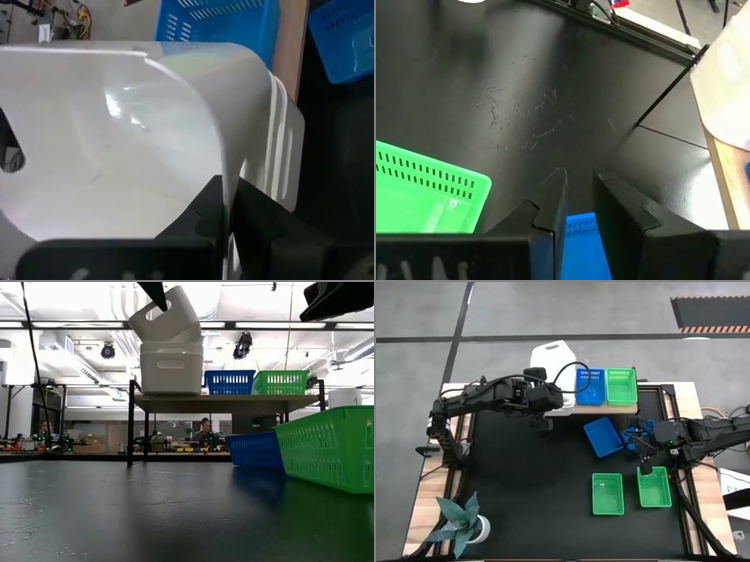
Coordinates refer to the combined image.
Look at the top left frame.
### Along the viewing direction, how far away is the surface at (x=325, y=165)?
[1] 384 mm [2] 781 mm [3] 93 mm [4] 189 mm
1

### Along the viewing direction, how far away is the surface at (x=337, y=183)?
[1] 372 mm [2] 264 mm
1

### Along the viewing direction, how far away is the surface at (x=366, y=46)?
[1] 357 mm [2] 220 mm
1

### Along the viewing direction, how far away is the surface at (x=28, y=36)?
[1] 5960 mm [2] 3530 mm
2

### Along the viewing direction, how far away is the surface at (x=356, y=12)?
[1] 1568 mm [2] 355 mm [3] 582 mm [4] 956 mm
2

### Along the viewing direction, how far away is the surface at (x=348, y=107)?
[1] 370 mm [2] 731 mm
1

